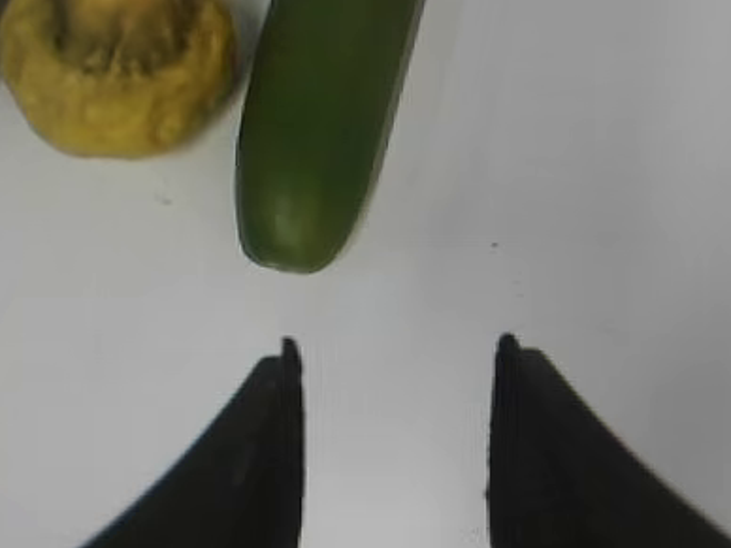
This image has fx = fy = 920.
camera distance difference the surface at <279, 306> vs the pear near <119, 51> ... 4.6 centimetres.
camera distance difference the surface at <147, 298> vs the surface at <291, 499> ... 21.5 centimetres.
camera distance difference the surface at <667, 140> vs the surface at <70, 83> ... 4.4 centimetres.
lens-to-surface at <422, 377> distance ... 31.3 centimetres.
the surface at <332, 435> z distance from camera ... 31.1 centimetres.
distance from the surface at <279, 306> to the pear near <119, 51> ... 9.9 centimetres.
